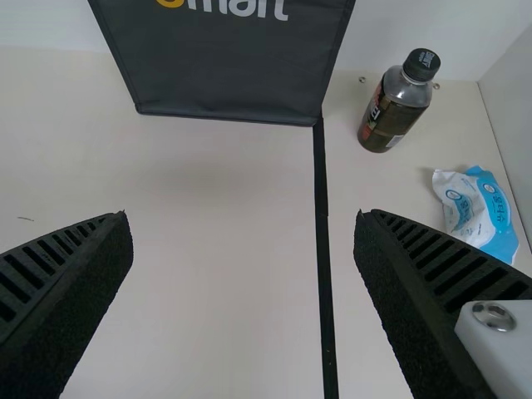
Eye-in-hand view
Vertically in the frame, which direction is the blue-white packet from the dark bottle: down or up?
=> down
Which side of the image would the dark bottle move toward on its way to the blue-white packet, the left or the right?
=> right
Is the dark bottle slimmer than 0.05 m? (Y/N)
=> N
